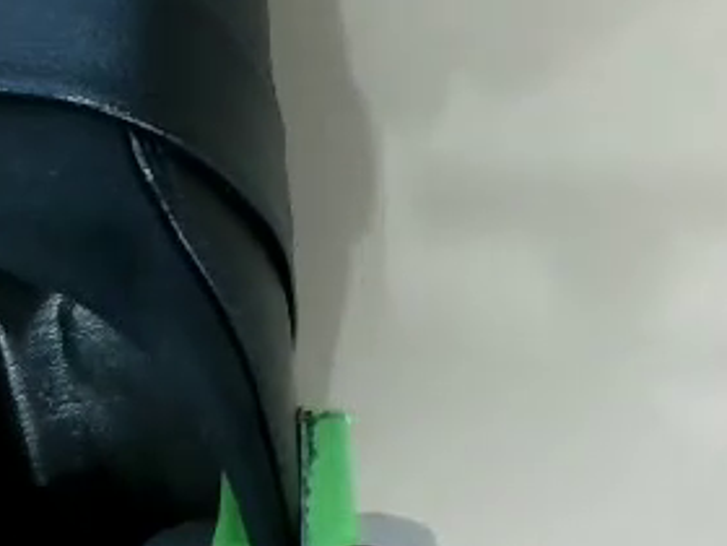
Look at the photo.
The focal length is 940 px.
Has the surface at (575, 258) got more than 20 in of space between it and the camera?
no
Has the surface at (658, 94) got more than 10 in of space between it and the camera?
no
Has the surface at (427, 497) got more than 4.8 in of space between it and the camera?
yes
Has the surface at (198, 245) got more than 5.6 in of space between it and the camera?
no
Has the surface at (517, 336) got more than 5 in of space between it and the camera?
yes
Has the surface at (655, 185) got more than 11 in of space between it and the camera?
no
